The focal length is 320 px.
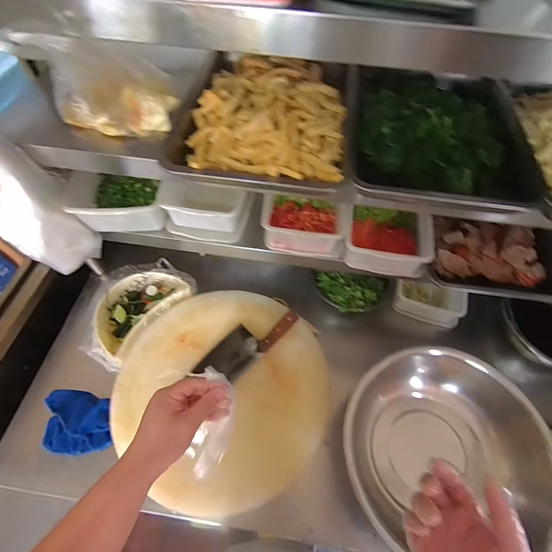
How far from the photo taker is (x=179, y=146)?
20.06 inches

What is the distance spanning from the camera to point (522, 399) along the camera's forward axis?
0.616 meters

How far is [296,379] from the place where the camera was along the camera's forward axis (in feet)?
2.341

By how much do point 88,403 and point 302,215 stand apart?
65.0 cm

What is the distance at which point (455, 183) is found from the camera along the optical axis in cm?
46.7

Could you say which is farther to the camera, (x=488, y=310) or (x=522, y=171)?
(x=488, y=310)

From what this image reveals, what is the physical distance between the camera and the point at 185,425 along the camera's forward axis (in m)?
0.419

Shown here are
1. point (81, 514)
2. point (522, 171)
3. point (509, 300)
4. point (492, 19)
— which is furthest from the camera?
point (509, 300)

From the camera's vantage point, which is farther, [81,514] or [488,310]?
[488,310]

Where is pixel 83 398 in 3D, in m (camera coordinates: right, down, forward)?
(-0.453, 0.289, 0.761)

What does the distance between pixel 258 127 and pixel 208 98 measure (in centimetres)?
12.9

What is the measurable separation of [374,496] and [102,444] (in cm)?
58.0

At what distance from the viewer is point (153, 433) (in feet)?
1.335

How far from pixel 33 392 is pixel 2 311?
205 millimetres

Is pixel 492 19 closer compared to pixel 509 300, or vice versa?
pixel 492 19

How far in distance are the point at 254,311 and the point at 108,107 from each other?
504 mm

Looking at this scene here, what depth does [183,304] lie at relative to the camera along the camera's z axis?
2.668 ft

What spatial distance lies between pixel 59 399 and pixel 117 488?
501 mm

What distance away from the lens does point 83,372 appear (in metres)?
0.829

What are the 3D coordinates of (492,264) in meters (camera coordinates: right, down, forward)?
(0.456, -0.024, 0.659)

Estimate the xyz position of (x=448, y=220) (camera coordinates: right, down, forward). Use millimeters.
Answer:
(392, -126, 717)

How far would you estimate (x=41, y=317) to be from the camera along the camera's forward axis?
907 millimetres

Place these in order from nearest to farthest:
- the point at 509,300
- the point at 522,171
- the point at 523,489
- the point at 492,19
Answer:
the point at 522,171 < the point at 492,19 < the point at 523,489 < the point at 509,300
